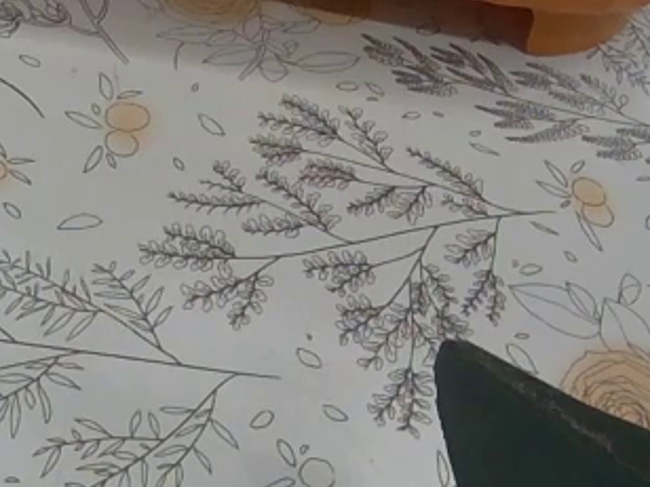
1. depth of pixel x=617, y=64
Pixel x=617, y=64 appears at a camera distance of 29.6 centimeters.
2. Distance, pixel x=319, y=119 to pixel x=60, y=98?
Measured point to point, pixel x=319, y=119 and pixel x=60, y=98 are 7.7 centimeters apart.
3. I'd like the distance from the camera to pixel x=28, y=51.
The camera sees pixel x=28, y=51 at a depth of 23.8 centimeters.
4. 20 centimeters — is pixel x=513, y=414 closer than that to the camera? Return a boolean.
True
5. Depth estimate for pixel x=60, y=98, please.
In this image, the depth of pixel x=60, y=98 is roughly 23.2 centimeters.
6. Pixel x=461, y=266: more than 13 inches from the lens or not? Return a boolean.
False
